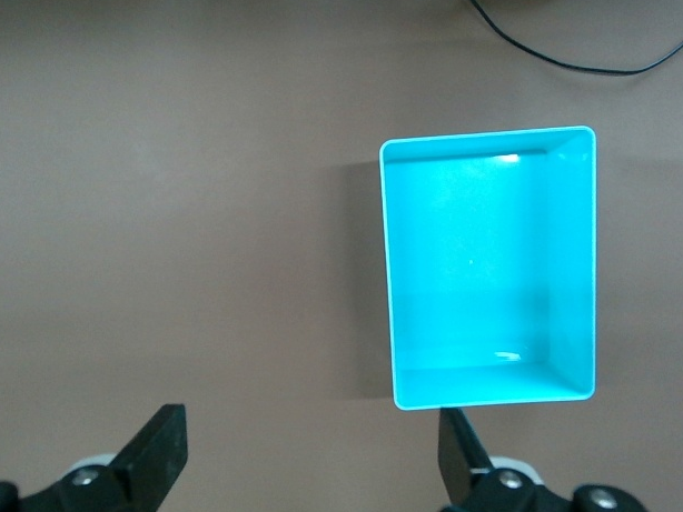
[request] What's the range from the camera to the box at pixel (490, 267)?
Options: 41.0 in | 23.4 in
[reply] 23.4 in
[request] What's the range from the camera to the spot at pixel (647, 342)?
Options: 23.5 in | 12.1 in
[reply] 23.5 in
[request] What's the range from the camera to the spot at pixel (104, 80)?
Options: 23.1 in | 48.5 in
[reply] 23.1 in
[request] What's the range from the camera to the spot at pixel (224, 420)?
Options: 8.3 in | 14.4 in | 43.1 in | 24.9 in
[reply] 24.9 in
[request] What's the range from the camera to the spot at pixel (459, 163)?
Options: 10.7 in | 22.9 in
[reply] 22.9 in
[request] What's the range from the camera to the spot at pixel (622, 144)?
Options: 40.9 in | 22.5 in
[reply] 22.5 in
